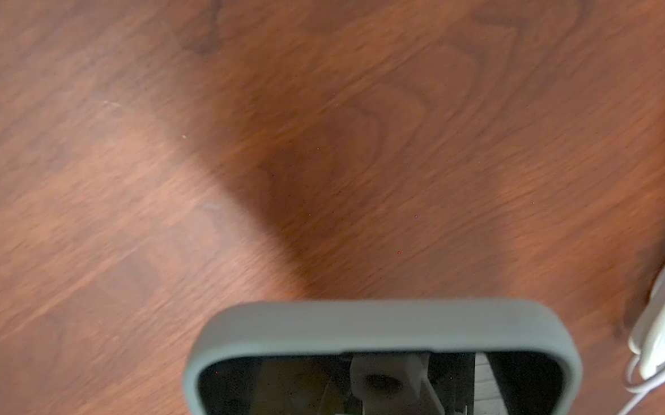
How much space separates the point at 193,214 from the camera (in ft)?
0.428

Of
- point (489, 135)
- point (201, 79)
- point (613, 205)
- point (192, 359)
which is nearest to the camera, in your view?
point (192, 359)

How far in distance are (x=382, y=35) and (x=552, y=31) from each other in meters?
0.058

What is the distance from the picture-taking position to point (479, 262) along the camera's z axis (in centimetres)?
16.2

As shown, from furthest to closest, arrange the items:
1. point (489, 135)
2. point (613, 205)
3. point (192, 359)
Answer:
point (613, 205), point (489, 135), point (192, 359)

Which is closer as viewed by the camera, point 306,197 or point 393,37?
point 393,37

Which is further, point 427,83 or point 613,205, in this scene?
point 613,205

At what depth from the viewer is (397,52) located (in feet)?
0.369

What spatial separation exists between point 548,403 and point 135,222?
123 millimetres

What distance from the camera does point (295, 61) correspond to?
0.110 meters

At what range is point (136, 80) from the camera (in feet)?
0.355

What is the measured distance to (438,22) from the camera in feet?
0.360

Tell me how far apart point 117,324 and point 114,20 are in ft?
0.317

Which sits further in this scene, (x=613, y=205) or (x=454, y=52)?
(x=613, y=205)

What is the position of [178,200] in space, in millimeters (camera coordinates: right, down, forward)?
(-47, -2, 127)

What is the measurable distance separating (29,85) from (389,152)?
0.319 feet

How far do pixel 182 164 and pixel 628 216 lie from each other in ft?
0.625

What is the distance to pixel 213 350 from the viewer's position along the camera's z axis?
7.2cm

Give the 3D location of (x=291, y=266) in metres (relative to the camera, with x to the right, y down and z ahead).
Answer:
(-0.014, 0.021, 0.147)

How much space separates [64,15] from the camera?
0.325 ft

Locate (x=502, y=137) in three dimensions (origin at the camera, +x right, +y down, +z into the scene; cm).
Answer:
(6.3, -2.4, 13.2)

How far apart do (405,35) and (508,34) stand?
3.4cm

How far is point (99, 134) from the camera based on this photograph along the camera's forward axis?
0.374ft
